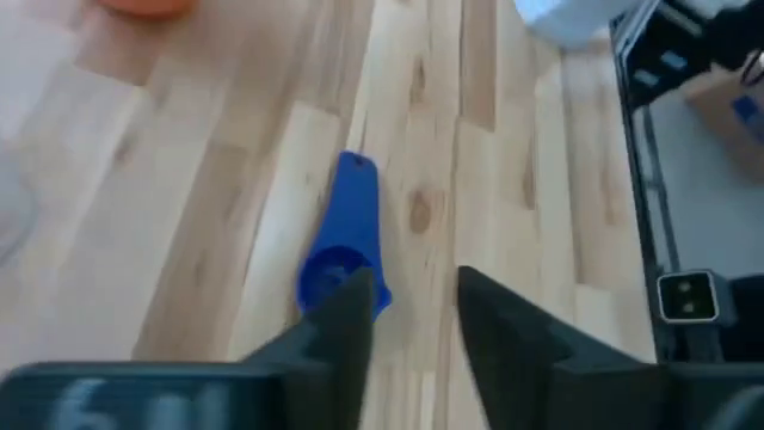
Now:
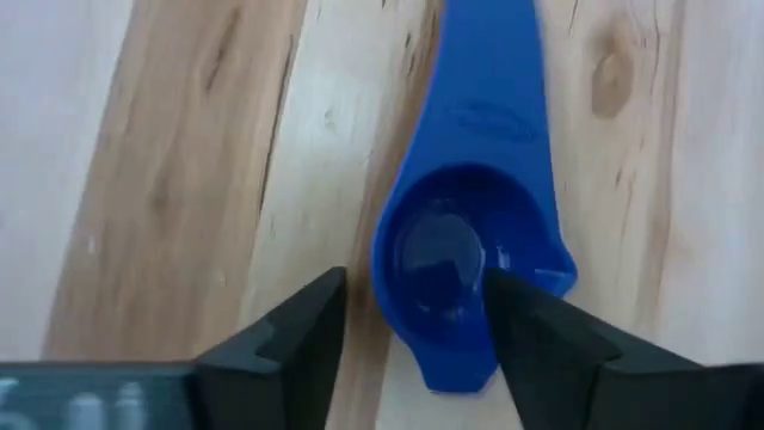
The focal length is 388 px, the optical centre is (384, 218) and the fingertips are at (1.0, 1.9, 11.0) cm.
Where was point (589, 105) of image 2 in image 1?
[409, 227]
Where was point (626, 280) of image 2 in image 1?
[431, 309]
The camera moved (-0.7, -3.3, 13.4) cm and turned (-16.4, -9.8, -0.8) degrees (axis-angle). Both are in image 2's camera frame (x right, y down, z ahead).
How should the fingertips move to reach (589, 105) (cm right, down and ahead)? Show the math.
Match in image 1: (409, 227)
Lens distortion: small
With the camera's turn undone = (409, 227) rotated by (16.4, 9.8, 0.8) degrees = (480, 113)
Parallax in x = 480 - 589 = -109 px
Pixels from centre = 480 - 384 = 96 px
Depth = (focal length * move right - pixels from centre * move ahead) / parallax = (388 * (-0.7) - 96 * 13.4) / (-109) = (-271.6 - 1286.4) / (-109) = -1558 / (-109) = 14.3 cm
Right of the camera = (x - centre x) * depth / focal length = (589 - 384) * 14.3 / 388 = 7.6 cm
Down from the camera = (y - centre y) * depth / focal length = (105 - 218) * 14.3 / 388 = -4.2 cm
From the fingertips = (right, down, depth) - fingertips = (7.6, -4.2, 14.3) - (1.0, 1.9, 11.0) = (6.6, -6.1, 3.3) cm
Between the fingers? no
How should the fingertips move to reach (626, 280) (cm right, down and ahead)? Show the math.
Match in image 1: (431, 309)
Lens distortion: small
With the camera's turn undone = (431, 309) rotated by (16.4, 9.8, 0.8) degrees = (498, 198)
Parallax in x = 498 - 626 = -128 px
Pixels from centre = 498 - 384 = 114 px
Depth = (focal length * move right - pixels from centre * move ahead) / parallax = (388 * (-0.7) - 114 * 13.4) / (-128) = (-271.6 - 1527.6) / (-128) = -1799.2 / (-128) = 14.1 cm
Right of the camera = (x - centre x) * depth / focal length = (626 - 384) * 14.1 / 388 = 8.8 cm
Down from the camera = (y - centre y) * depth / focal length = (280 - 218) * 14.1 / 388 = 2.3 cm
From the fingertips = (right, down, depth) - fingertips = (8.8, 2.3, 14.1) - (1.0, 1.9, 11.0) = (7.8, 0.4, 3.1) cm
Between the fingers? no
